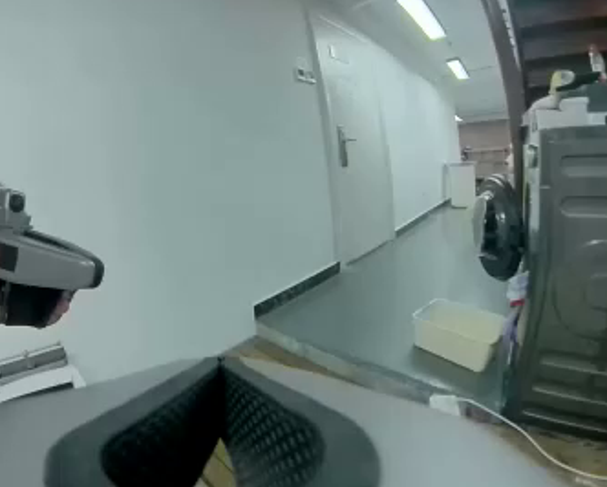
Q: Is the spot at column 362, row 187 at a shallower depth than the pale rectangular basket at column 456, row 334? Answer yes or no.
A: No
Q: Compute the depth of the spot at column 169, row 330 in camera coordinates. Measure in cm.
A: ~116.1 cm
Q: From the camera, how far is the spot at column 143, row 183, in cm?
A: ~102.7 cm
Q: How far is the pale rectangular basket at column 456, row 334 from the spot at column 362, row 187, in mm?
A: ~1567 mm
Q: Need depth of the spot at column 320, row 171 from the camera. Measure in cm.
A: ~195.1 cm
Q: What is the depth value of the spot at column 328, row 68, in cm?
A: ~198.8 cm
